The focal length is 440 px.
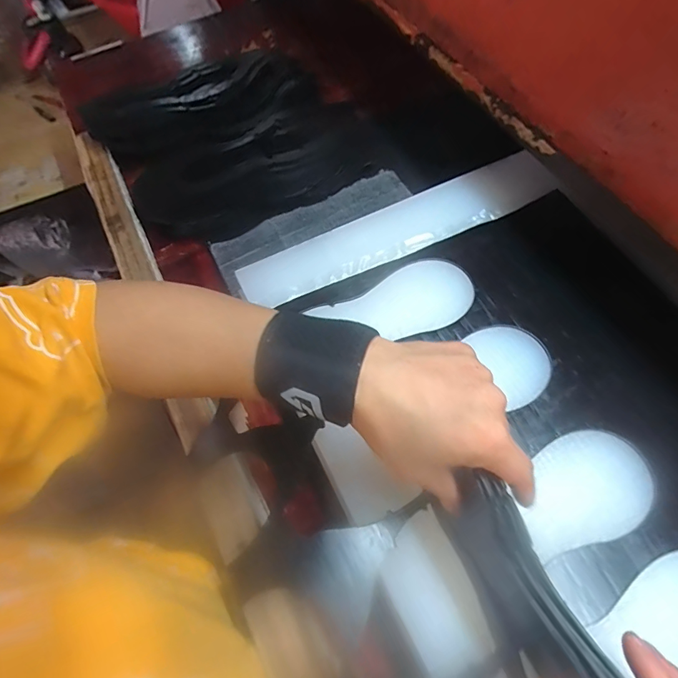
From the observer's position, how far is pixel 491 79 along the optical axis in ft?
1.363

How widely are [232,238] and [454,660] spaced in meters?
0.426

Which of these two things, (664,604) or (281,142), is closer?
(664,604)

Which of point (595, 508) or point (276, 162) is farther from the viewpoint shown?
point (276, 162)

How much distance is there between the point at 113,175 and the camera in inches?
20.55

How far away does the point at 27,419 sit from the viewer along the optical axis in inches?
8.70

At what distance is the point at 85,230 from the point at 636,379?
3.594 feet

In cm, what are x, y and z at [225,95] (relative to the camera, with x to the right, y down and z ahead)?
(-14.4, -30.8, 55.2)

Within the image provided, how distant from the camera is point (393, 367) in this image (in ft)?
0.739

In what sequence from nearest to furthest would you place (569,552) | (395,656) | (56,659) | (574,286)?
(56,659) < (395,656) < (569,552) < (574,286)

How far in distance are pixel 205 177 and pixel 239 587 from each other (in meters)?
0.413

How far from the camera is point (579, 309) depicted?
1.276 feet

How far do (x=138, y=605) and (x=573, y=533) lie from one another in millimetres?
278

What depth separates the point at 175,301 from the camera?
25.0 cm

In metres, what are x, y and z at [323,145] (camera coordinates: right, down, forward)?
(-0.018, -0.226, 0.508)

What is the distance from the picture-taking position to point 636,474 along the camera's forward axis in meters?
0.321

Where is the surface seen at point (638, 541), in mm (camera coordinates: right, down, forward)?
(206, 139, 300)

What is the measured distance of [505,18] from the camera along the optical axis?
1.259 feet

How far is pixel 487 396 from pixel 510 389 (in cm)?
14.5

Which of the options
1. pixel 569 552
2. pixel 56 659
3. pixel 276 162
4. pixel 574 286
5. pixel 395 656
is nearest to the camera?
pixel 56 659

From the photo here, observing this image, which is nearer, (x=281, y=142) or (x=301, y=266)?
(x=301, y=266)

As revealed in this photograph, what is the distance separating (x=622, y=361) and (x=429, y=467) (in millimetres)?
240

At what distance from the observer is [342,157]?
50.9 centimetres
